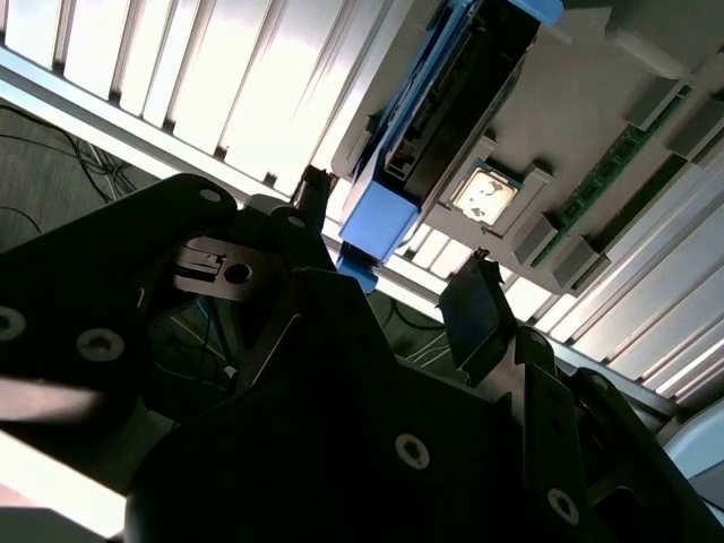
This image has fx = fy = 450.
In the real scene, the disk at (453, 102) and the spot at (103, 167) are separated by 1.317m, point to point.
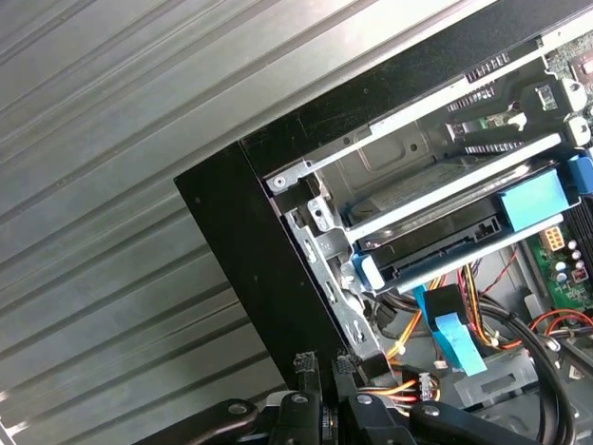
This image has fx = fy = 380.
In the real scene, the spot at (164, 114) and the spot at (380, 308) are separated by 0.254m, point to point.
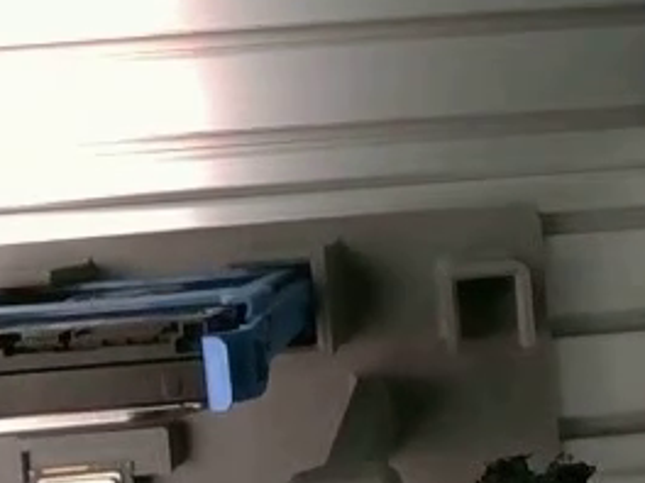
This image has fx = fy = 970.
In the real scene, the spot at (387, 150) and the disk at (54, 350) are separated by 0.175m, point to point.
